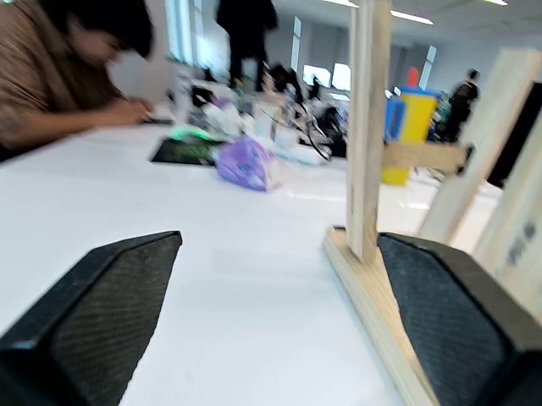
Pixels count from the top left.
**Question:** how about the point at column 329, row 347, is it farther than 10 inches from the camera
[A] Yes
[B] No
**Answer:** B

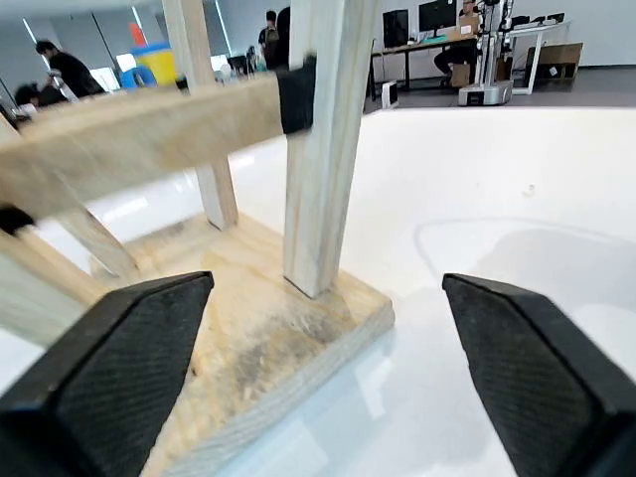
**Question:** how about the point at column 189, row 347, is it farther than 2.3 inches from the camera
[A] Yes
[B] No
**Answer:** A

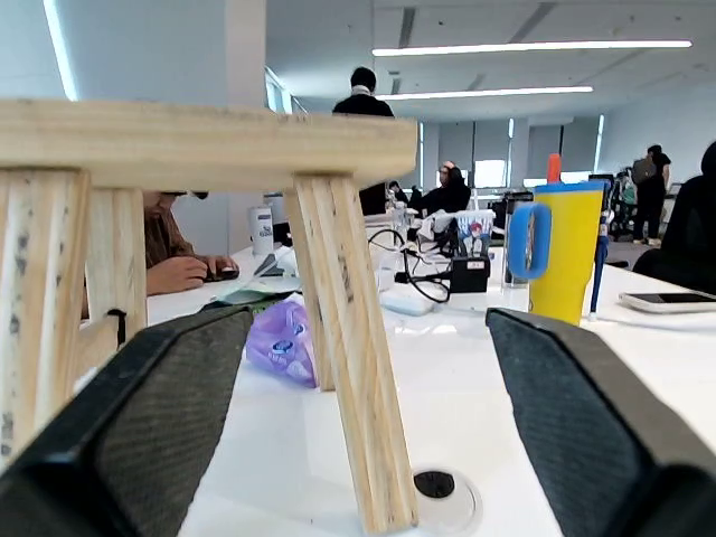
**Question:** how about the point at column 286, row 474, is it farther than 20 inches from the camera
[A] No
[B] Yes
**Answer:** A

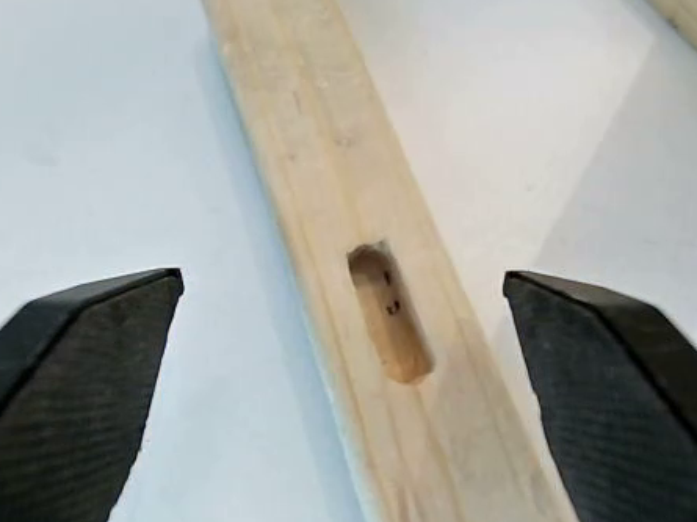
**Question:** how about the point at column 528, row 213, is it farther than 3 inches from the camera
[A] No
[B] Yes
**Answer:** B

